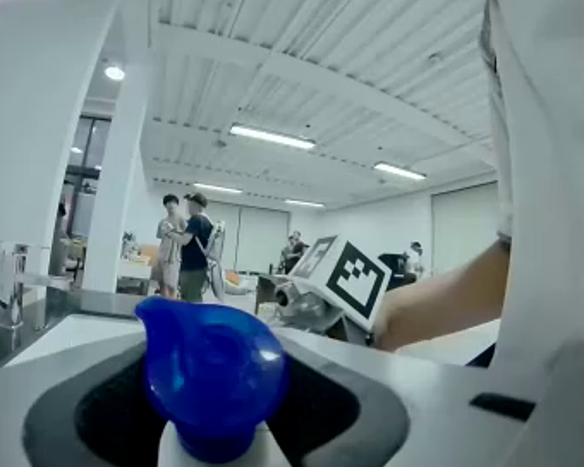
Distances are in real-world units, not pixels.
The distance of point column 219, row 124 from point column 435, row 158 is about 3.33 metres.
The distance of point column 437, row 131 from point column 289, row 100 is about 1.89 metres.
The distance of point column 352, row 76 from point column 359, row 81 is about 0.11 metres.
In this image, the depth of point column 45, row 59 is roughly 0.74 metres.
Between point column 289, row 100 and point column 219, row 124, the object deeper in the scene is point column 219, row 124.
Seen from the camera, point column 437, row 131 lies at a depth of 3.10 metres.
